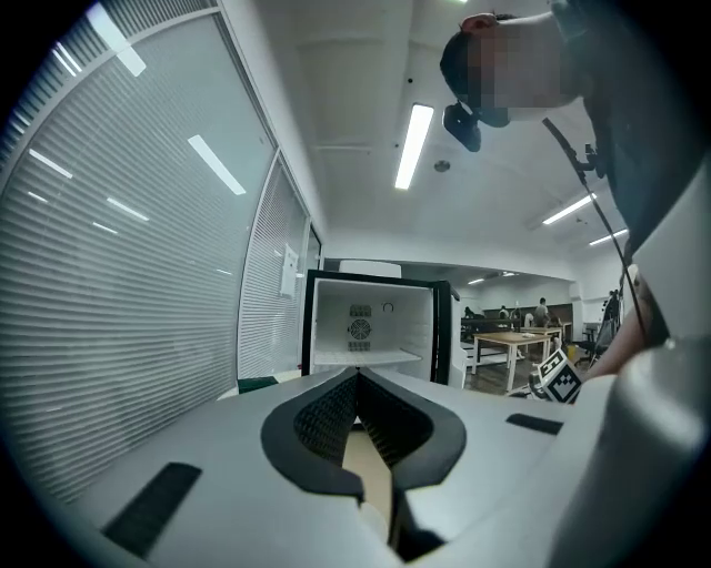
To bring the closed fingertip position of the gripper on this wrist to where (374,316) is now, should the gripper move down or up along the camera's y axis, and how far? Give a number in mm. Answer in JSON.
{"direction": "down", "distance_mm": 69}

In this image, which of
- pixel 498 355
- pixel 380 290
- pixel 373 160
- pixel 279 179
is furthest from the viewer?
pixel 498 355

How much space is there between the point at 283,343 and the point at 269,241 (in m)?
0.959

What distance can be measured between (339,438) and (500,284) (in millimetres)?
5561

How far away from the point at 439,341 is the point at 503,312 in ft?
15.646

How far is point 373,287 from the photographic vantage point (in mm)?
513

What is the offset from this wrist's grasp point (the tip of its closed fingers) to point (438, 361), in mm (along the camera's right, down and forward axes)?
(258, 184, 374)

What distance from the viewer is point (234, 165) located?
701mm

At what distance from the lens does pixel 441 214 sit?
324.5 centimetres

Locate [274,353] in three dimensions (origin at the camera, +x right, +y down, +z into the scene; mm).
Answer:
(-699, 576, 1332)

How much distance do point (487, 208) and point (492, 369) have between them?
3.370 m

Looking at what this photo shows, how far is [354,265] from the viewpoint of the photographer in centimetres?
54.0

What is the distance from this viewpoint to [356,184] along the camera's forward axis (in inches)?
111.59

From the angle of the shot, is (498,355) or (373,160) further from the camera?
(498,355)

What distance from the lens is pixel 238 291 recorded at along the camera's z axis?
2.886ft

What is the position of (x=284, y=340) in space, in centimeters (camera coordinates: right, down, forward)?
(-69.1, 51.9, 154.5)

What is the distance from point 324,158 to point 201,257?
101.70 inches

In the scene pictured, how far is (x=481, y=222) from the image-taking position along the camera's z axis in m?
3.193

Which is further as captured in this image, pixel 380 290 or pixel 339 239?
pixel 339 239

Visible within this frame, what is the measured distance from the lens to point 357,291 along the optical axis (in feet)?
1.871

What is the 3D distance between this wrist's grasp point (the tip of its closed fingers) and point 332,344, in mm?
562

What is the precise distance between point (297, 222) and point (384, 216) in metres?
2.029

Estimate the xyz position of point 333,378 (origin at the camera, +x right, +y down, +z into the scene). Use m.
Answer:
(-0.013, 0.055, 0.093)

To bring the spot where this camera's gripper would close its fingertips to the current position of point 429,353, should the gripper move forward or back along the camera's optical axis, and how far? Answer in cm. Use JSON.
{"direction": "forward", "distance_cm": 39.5}

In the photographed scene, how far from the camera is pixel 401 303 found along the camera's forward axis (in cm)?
70.2

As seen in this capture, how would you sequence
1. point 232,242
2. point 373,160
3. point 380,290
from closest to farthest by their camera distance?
point 380,290 → point 232,242 → point 373,160

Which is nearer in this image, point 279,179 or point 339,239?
point 279,179
